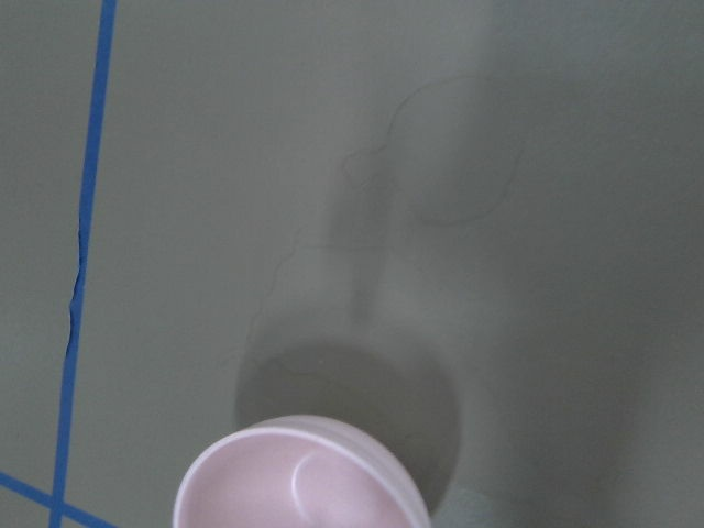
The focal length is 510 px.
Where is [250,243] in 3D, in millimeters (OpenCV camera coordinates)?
(-53, -10, 268)

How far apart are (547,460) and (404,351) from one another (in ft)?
0.26

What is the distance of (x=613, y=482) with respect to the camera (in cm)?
22.4

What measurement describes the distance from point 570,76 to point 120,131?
0.23 meters

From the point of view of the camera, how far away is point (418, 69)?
0.23 m

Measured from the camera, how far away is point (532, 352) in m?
0.23

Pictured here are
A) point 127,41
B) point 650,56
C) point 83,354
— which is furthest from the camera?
point 83,354

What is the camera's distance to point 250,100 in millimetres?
261

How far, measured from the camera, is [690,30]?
7.89 inches

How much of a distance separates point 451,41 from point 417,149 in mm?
49

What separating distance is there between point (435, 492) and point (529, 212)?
0.14 metres

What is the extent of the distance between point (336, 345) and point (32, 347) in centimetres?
20.5

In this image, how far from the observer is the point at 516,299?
0.755 feet

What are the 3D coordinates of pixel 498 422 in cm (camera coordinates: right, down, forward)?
(6.9, 7.4, 23.7)

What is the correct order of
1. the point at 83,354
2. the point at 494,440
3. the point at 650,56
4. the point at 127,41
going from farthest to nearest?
the point at 83,354, the point at 127,41, the point at 494,440, the point at 650,56

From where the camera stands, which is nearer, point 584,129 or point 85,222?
point 584,129

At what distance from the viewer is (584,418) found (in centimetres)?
22.5

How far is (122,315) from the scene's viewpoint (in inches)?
11.74

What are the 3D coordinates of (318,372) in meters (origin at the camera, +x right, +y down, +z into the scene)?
(-0.017, 0.056, 0.263)

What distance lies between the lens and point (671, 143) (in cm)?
20.6

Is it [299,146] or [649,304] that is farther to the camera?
[299,146]

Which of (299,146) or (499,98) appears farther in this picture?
(299,146)

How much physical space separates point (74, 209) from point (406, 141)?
0.20m
